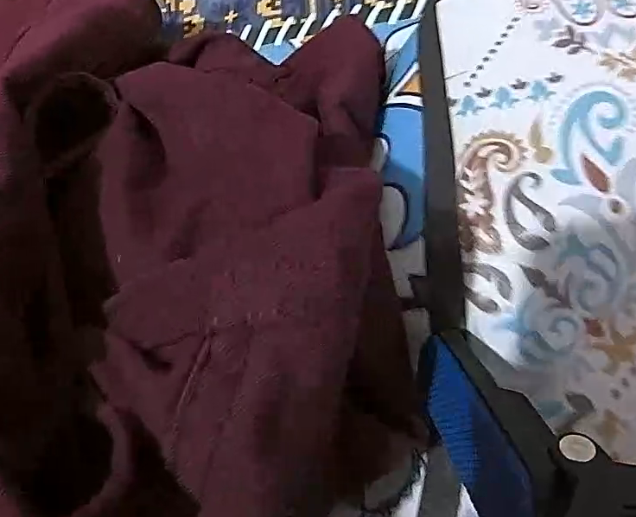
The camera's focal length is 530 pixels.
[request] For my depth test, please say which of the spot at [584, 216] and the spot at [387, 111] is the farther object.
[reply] The spot at [387, 111]
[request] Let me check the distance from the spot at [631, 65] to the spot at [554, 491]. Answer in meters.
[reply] About 0.112 m
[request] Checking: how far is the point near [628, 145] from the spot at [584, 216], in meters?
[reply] About 0.023 m
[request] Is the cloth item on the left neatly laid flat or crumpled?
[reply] Crumpled
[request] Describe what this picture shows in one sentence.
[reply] A crumpled maroon garment lies on colourful patterned fabric, beside a white surface with swirling blue and brown designs, with a black and blue gripper part at the lower right.
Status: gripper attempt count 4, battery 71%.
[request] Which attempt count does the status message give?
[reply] 4 attempts
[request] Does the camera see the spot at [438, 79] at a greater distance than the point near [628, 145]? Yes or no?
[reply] Yes
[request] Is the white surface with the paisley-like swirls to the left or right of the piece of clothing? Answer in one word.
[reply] Right
